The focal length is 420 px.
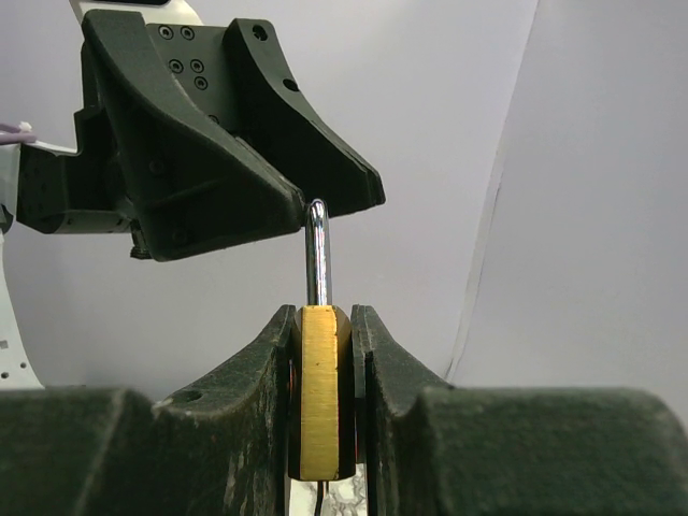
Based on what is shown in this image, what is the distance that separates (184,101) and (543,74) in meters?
0.904

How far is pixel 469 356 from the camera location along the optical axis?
3.173 feet

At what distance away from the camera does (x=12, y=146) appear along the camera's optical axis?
0.307 metres

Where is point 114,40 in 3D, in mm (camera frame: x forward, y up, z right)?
(157, 83, -87)

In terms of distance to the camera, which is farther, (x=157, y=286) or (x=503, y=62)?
(x=503, y=62)

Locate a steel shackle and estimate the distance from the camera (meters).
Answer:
(317, 254), 0.131 meters

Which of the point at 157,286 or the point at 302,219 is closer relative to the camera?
the point at 302,219

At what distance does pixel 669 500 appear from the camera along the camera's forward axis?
30mm

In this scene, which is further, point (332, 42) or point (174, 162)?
point (332, 42)

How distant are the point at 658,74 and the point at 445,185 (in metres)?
0.389

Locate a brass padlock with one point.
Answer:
(318, 397)

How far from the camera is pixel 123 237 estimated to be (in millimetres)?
660

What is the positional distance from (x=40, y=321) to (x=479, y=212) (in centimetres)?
85.0

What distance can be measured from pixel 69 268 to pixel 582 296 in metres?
0.847

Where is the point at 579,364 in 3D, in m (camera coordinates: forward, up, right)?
(0.732, -0.183, 0.408)

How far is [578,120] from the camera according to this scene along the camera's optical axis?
0.779 meters

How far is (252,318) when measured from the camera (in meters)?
0.782

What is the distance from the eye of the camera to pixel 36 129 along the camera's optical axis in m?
0.582

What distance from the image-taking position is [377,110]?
0.785m
